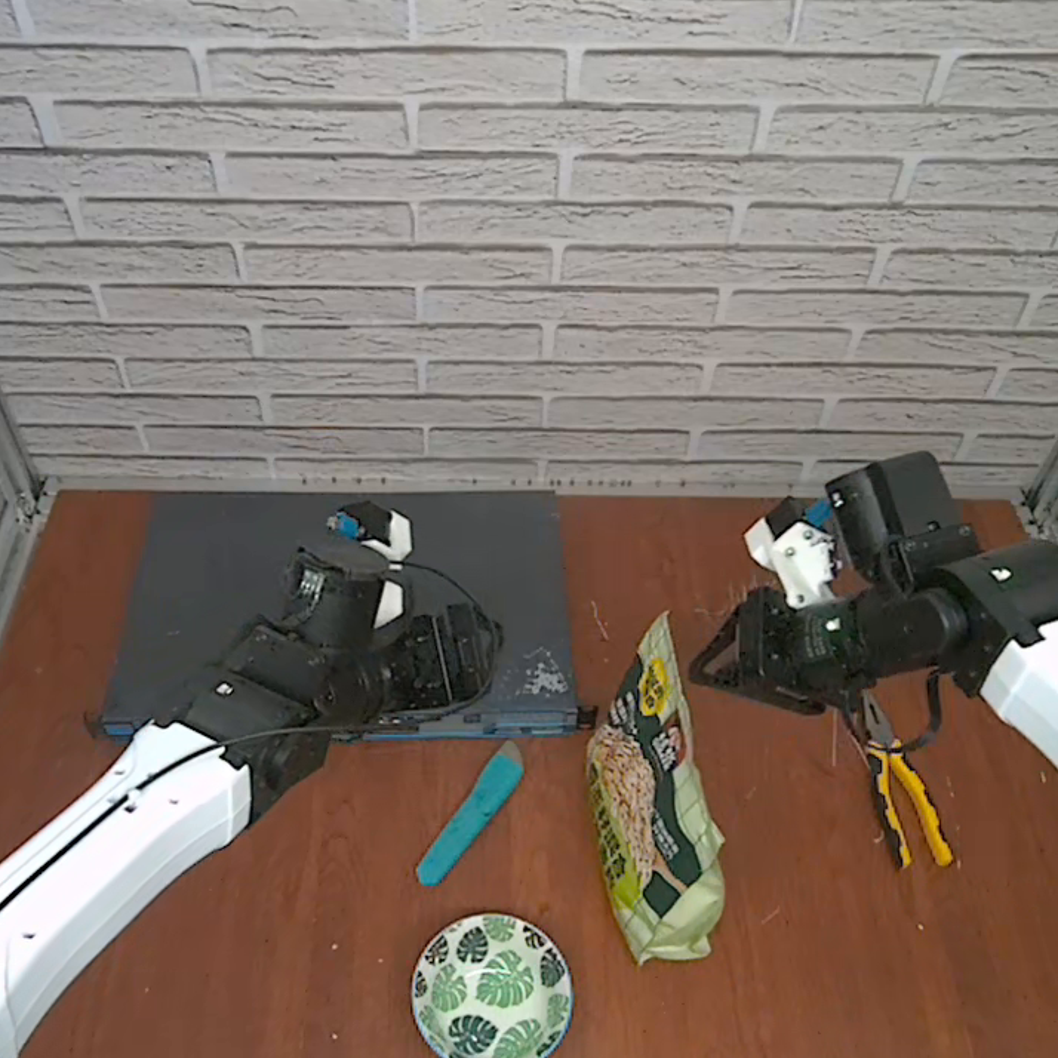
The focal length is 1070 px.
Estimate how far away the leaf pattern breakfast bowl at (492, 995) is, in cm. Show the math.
Edge pixels: (409, 995), (574, 995)
True span ≈ 12.8 cm
Span in pixels = 574 − 409 = 165 px
Distance = focal length × true span / span in pixels = 1070 × 12.8 / 165 = 83.0 cm
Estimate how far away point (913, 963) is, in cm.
89.9
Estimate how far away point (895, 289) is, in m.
1.067
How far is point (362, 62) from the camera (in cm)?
89.9
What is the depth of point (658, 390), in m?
1.171
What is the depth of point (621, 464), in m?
1.247
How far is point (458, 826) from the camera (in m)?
0.957
